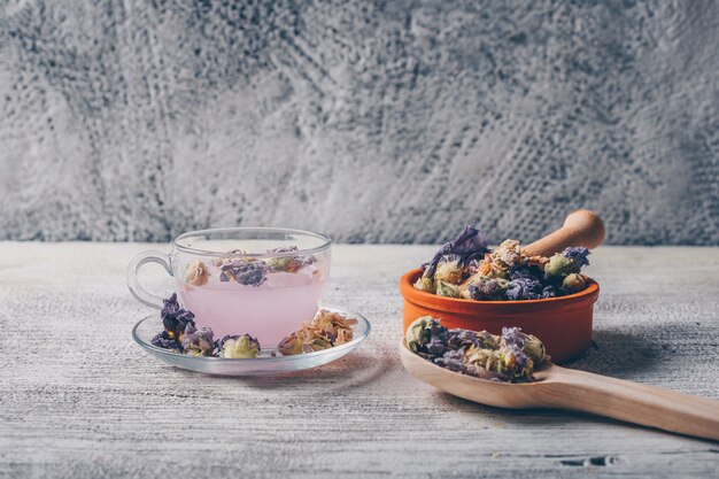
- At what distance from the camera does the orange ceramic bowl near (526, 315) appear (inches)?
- Maybe 27.1in.
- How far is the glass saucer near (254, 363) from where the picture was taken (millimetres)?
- Maybe 662mm.
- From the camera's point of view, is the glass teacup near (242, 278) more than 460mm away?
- Yes.
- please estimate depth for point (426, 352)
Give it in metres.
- 0.659m from the camera.
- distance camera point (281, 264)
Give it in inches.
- I'd estimate 27.9in.
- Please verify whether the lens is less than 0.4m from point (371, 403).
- No.
